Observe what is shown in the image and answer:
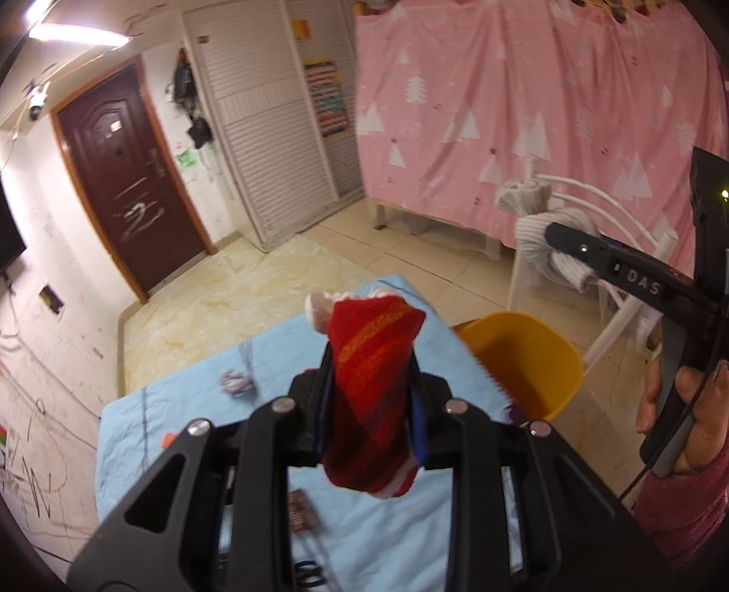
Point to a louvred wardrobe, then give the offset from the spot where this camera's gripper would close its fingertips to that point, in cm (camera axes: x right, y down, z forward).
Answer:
(274,137), offset (-67.7, -110.9, 158.7)

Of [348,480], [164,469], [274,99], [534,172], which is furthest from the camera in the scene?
[274,99]

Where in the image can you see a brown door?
[123,169]

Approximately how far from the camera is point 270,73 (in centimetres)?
144.9

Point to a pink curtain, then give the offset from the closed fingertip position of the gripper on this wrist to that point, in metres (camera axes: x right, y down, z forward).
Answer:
(524,114), offset (0.678, -0.791, 0.782)

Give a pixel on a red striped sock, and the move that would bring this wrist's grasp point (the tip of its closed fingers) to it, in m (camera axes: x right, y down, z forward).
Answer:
[372, 396], offset (0.001, 0.001, -0.043)

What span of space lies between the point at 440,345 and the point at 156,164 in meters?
2.50

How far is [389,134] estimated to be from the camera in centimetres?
143.5

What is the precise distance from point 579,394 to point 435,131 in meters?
1.39

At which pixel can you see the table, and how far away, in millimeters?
(199, 398), 300 millimeters

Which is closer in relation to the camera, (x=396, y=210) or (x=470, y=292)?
(x=470, y=292)

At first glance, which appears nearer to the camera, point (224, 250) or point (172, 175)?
point (172, 175)

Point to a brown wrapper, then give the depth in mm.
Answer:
(303, 510), 183 mm

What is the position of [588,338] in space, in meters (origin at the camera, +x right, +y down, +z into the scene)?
(1.025, 0.234, 1.003)

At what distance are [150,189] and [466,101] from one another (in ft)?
7.73

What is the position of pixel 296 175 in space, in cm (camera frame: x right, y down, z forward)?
(-55.7, -86.2, 198.6)

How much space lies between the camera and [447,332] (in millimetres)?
320

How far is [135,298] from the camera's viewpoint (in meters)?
1.89

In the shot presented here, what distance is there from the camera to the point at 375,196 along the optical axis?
1791mm

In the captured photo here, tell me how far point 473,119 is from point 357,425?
139.8cm

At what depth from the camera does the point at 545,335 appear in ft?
1.41

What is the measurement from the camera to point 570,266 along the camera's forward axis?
0.526 ft

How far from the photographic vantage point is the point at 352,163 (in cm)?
232.5
